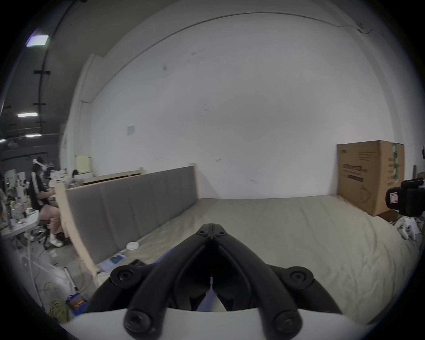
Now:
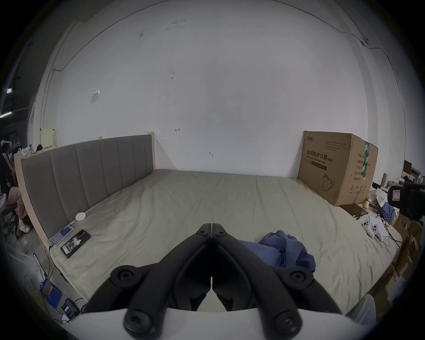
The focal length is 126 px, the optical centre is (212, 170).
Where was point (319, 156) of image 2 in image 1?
[354, 169]
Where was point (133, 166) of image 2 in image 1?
[180, 197]
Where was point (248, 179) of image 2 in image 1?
[291, 202]
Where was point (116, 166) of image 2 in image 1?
[165, 198]
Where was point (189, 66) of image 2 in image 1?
[220, 97]
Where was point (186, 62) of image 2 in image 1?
[217, 93]
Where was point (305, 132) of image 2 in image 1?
[338, 146]
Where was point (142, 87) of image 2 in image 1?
[179, 120]
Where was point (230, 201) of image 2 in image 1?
[279, 226]
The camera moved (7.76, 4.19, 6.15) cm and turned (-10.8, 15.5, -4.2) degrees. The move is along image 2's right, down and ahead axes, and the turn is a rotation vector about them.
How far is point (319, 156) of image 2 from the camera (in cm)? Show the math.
Match in image 1: (354, 169)
Lens distortion: too large to triangulate
Estimated depth ≈ 80.2 cm
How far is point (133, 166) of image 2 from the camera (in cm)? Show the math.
Match in image 1: (180, 197)
Lens distortion: too large to triangulate
Estimated depth ≈ 85.8 cm
